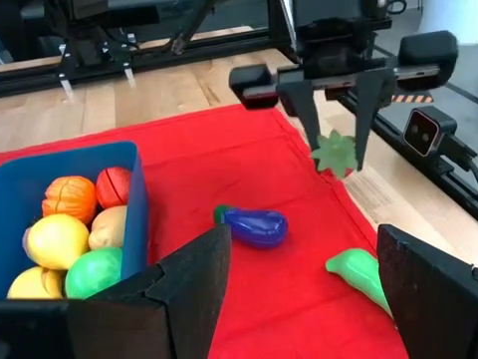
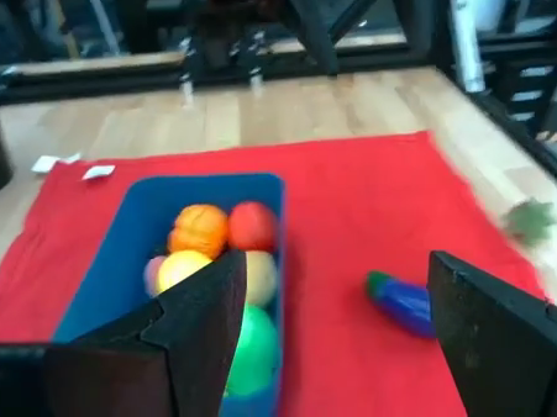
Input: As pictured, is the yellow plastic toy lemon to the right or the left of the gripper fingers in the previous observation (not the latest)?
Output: left
